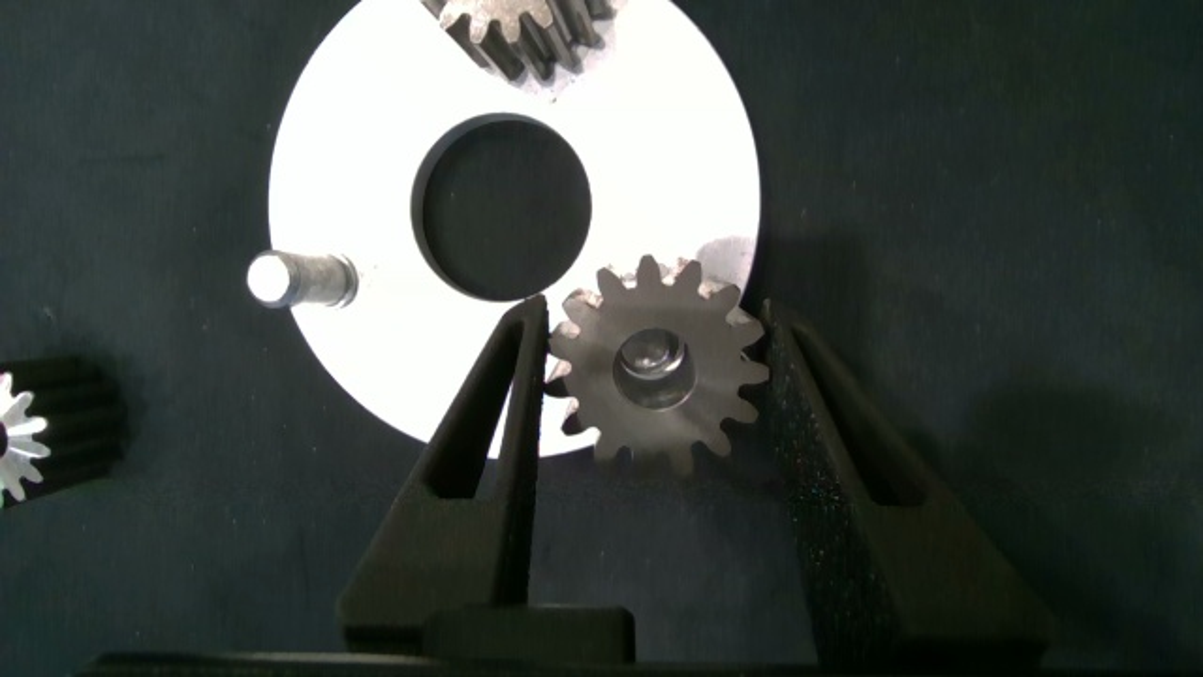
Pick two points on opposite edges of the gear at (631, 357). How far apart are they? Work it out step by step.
Actual size ≈ 4.0 cm
Opposite edges: (552, 345), (763, 379)
Size in the image = sqrt((763 - 552)^2 + (379 - 345)^2) = 214 px
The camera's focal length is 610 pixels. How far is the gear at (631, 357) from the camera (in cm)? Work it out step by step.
Distance from the camera = focal length * actual size / size in the image = 610 * 4.0 / 214 = 11.4 cm
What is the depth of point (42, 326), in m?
0.194
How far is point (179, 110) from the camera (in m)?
0.182
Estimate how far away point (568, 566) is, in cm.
17.6
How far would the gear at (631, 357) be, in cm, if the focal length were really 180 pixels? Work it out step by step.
Distance from the camera = focal length * actual size / size in the image = 180 * 4.0 / 214 = 3.4 cm
